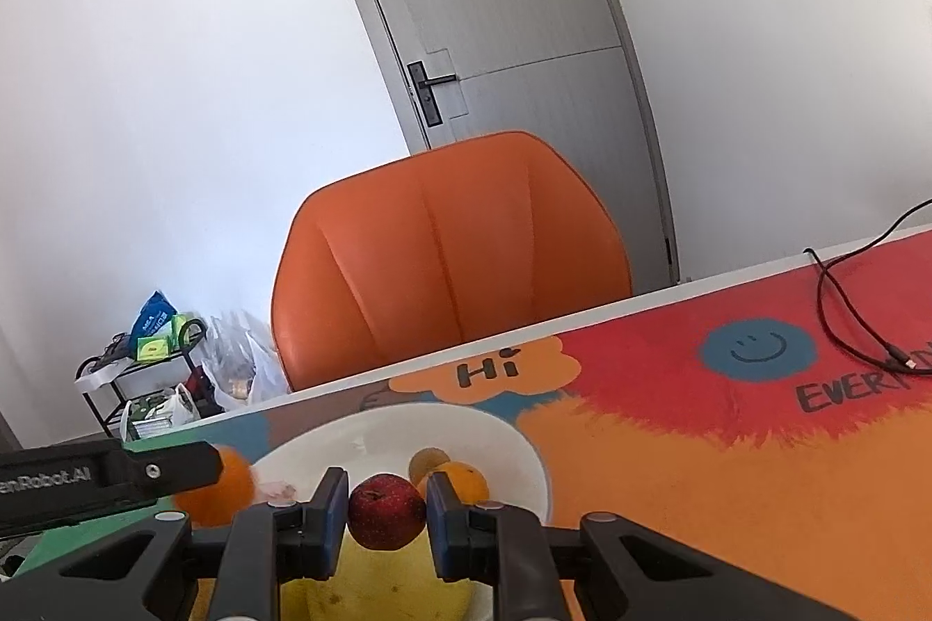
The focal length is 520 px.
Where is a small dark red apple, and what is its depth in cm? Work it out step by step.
Position in the image: (384, 505)
Edge pixels: (386, 473), (386, 550)
Span in the image = 550 - 473 = 77 px
True span: about 1.9 cm
Distance = focal length * true span / span in the image = 520 * 1.9 / 77 = 12.8 cm
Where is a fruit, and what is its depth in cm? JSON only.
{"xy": [373, 587], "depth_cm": 17.6}
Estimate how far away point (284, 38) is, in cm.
152.7
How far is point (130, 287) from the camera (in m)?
1.983
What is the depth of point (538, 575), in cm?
7.0
